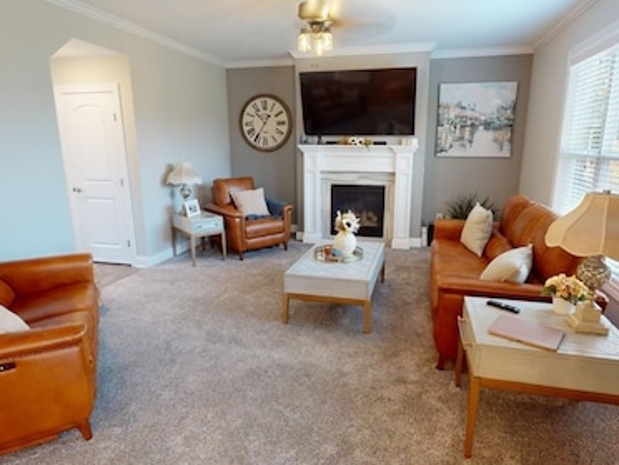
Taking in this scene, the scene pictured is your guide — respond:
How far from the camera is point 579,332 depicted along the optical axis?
167cm

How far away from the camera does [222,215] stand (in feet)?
15.6

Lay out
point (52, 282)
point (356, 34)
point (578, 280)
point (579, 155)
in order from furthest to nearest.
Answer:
1. point (356, 34)
2. point (579, 155)
3. point (52, 282)
4. point (578, 280)

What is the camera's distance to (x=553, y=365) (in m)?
1.55

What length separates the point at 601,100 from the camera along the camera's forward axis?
284 cm

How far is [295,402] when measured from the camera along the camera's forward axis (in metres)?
2.14

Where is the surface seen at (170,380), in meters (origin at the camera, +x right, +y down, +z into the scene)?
(-0.84, 0.90, 2.37)

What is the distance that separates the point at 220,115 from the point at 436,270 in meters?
4.04

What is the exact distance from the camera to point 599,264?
1667 millimetres

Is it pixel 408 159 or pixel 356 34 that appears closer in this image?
pixel 356 34

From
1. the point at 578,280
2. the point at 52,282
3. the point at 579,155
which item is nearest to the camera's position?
the point at 578,280

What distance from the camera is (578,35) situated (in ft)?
10.5

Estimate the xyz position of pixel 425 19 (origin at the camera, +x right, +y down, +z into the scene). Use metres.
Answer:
(1.10, -2.02, 3.53)

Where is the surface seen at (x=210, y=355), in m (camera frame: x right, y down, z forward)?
(-0.66, 0.83, 2.63)

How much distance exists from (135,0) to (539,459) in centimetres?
415

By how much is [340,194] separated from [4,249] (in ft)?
12.2

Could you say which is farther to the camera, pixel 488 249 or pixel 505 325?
pixel 488 249

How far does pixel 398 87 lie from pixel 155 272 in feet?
11.9

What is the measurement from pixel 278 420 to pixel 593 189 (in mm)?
2884

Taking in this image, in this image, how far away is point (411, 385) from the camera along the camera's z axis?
2.26 metres

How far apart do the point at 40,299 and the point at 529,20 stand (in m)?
4.64

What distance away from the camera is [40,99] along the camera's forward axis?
3103 millimetres

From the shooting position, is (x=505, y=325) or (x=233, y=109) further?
(x=233, y=109)
